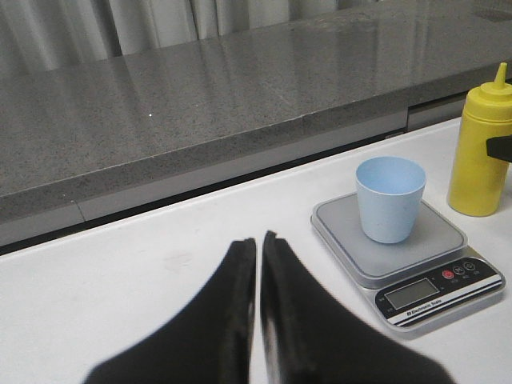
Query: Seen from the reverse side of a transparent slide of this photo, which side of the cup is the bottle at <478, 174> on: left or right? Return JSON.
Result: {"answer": "left"}
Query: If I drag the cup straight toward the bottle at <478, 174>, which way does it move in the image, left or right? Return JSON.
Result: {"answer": "right"}
